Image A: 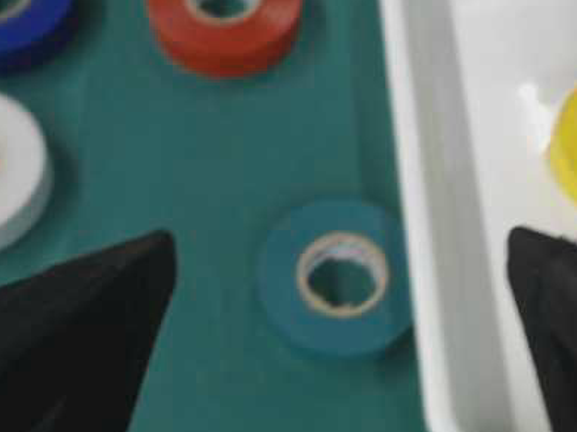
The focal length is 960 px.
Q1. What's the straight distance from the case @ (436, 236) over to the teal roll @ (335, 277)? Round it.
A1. 2 in.

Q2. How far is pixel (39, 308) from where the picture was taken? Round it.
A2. 4 in.

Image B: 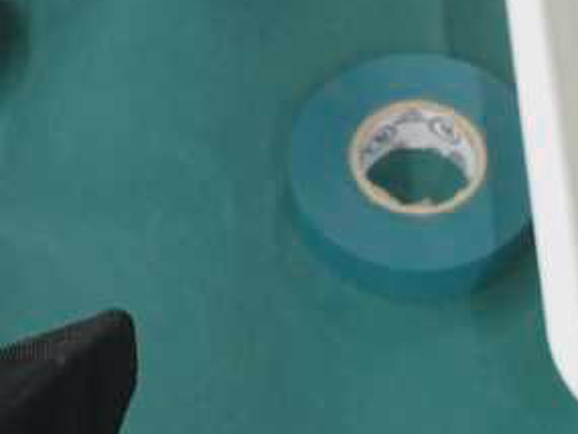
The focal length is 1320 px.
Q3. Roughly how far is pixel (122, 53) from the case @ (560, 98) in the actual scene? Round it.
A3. 5 in.

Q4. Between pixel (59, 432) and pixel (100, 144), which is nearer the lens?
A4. Pixel (59, 432).

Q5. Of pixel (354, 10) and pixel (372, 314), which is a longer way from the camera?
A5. Pixel (354, 10).

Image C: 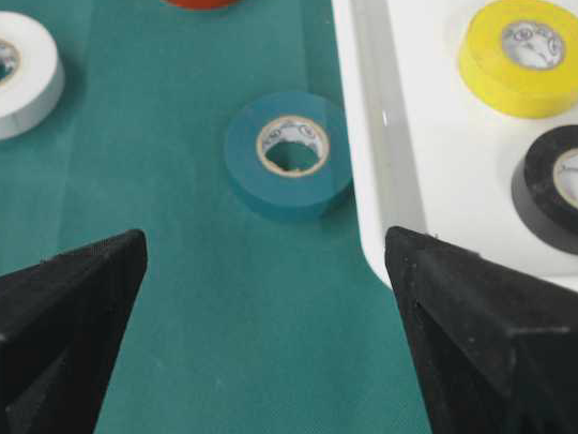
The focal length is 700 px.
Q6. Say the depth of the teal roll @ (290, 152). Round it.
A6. 14 in.

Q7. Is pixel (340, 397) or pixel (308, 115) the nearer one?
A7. Pixel (340, 397).

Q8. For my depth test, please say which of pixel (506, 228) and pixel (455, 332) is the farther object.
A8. Pixel (506, 228).

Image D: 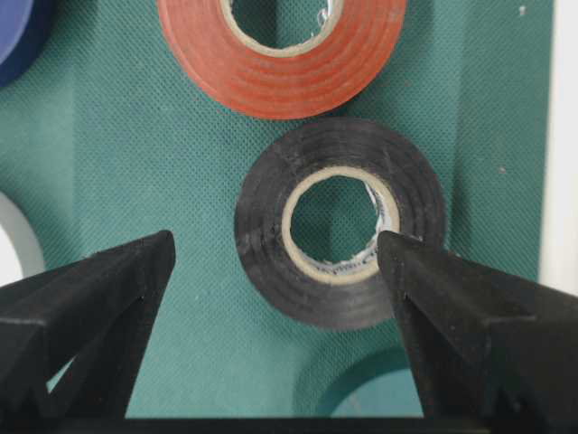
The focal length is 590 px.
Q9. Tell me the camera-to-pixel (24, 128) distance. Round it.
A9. 7 in.

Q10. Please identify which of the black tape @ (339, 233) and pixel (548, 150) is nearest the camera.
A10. Pixel (548, 150).

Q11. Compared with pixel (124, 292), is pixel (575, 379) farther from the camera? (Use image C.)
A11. No.

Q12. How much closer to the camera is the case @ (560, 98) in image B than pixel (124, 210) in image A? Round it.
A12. 3 in.

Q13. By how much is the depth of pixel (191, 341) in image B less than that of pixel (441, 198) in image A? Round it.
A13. 3 in.

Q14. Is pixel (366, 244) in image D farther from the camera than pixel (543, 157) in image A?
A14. No.

